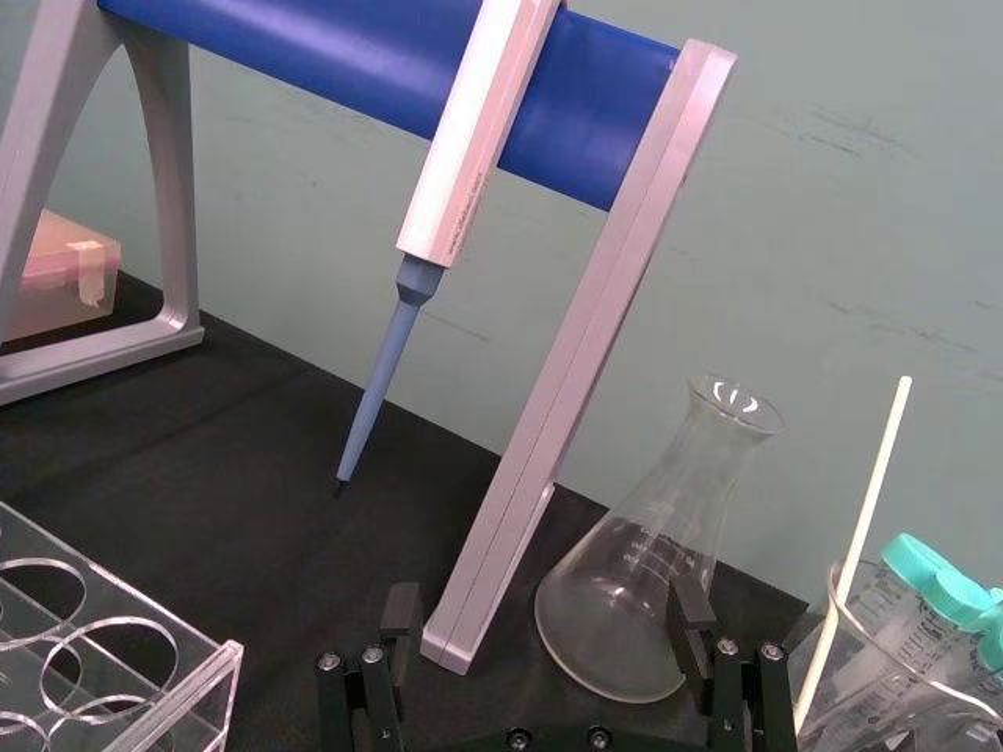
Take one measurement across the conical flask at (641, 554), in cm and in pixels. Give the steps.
Physical size ≈ 15.4 cm
Endpoints: (590, 690), (708, 378)
Size in pixels = √((708 - 590)² + (690 - 378)²) = 334 px
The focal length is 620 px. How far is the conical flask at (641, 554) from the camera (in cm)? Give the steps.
Distance = focal length × physical size / size in pixels = 620 × 15.4 / 334 = 28.6 cm
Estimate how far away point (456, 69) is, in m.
0.251
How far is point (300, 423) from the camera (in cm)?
40.4
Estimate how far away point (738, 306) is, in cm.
61.0
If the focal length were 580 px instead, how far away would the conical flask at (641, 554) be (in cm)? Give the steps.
Distance = focal length × physical size / size in pixels = 580 × 15.4 / 334 = 26.7 cm
